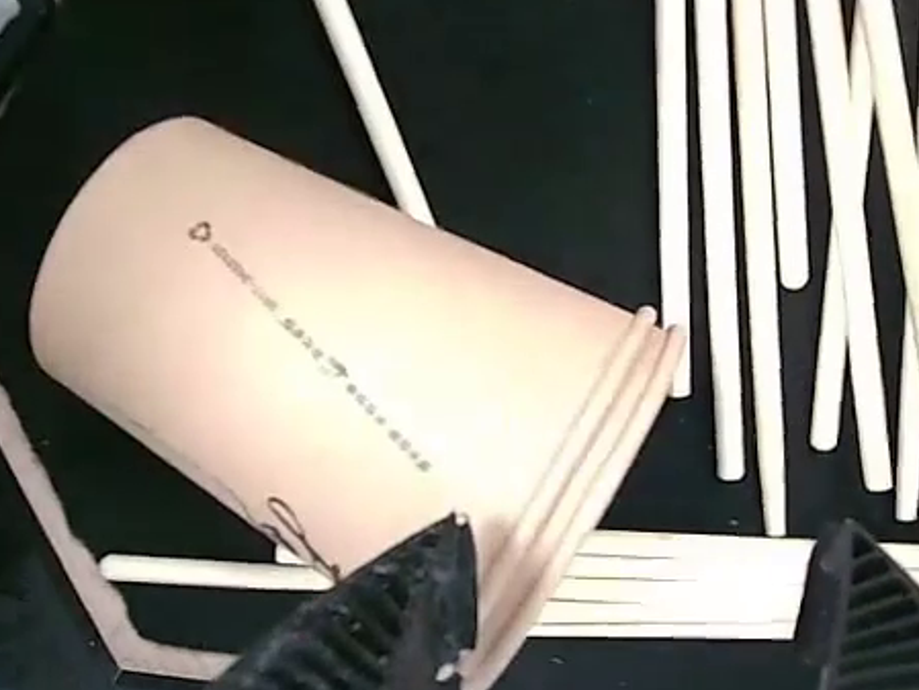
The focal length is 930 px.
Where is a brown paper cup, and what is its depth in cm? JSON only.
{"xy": [348, 371], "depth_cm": 14.9}
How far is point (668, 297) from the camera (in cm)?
19.7
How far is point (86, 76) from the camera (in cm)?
18.2
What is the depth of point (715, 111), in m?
0.188
